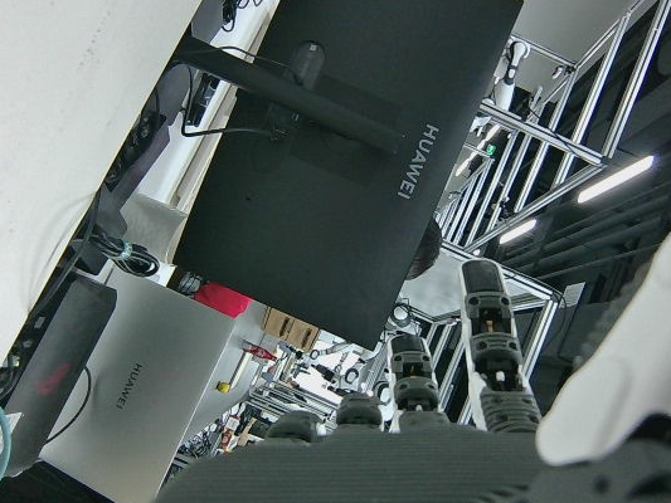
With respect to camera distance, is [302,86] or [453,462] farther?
[302,86]

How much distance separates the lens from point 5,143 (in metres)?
0.433

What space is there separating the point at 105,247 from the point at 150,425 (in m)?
0.308

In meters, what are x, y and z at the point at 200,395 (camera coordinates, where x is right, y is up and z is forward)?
(-0.198, -0.212, 0.865)

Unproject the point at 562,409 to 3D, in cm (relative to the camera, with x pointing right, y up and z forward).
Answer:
(3.2, -2.3, 8.1)

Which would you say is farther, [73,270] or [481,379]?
[73,270]

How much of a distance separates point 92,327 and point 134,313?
0.101m

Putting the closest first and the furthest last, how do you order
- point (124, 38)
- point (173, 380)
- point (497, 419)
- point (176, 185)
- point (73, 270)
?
point (497, 419) < point (124, 38) < point (73, 270) < point (173, 380) < point (176, 185)

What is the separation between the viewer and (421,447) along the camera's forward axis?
0.095 meters

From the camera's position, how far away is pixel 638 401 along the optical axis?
71mm

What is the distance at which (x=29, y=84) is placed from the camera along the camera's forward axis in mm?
431

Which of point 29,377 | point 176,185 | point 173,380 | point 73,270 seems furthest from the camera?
point 176,185

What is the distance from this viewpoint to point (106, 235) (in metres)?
0.699

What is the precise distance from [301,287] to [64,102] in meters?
0.407

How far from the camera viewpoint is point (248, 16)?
0.992 meters

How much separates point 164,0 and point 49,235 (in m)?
0.244

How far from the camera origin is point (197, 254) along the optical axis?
0.827 metres

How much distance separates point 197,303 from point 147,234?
0.125 metres

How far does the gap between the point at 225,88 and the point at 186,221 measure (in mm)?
325

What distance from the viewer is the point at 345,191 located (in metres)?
0.802

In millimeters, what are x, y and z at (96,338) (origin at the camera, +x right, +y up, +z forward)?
(-334, -123, 830)

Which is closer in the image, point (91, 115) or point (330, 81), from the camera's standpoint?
point (91, 115)

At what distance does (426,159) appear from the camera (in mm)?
795
